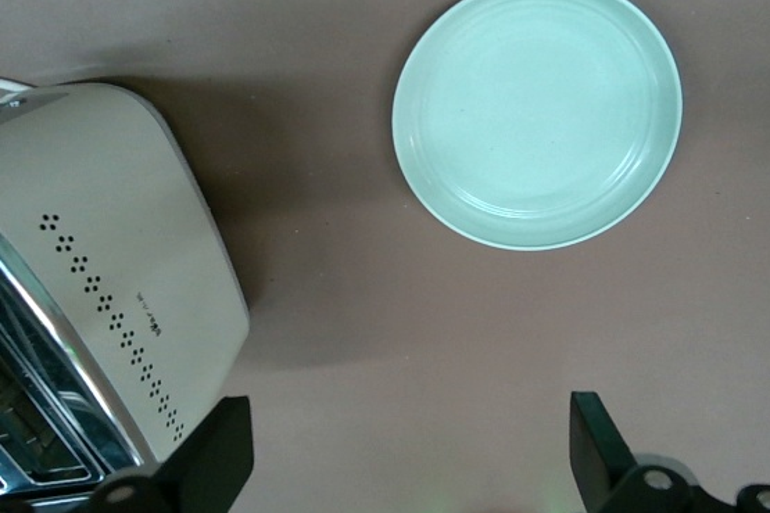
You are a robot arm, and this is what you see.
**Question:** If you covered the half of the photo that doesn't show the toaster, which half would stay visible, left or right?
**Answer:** left

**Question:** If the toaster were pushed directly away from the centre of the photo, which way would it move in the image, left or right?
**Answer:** left

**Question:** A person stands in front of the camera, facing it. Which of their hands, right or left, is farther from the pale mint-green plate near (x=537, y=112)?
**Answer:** right

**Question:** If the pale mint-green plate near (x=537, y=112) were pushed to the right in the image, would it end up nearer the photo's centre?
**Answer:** no

